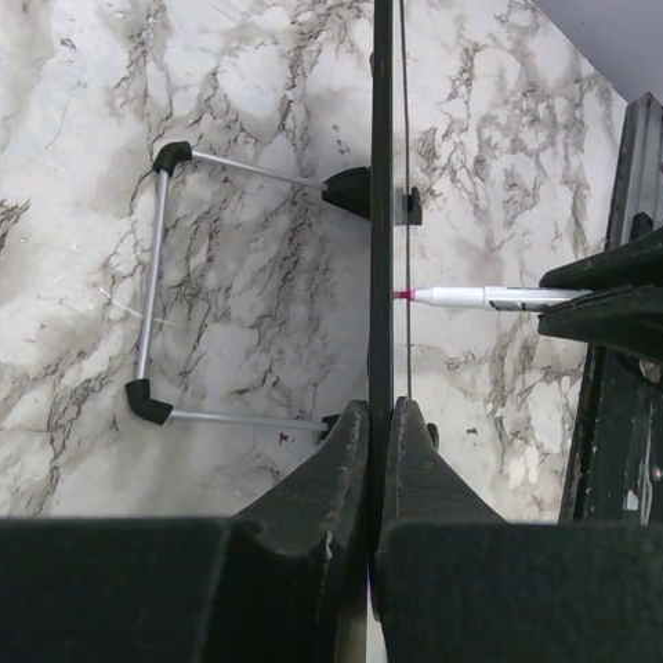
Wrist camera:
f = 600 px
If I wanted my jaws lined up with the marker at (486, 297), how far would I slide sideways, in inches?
1.5 right
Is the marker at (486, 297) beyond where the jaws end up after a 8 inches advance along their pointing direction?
nope
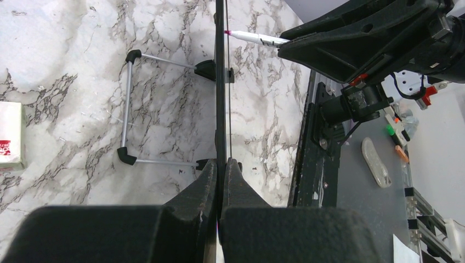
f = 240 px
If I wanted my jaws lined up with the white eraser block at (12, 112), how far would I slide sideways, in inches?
7.2 left
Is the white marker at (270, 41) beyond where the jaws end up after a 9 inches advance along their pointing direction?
nope
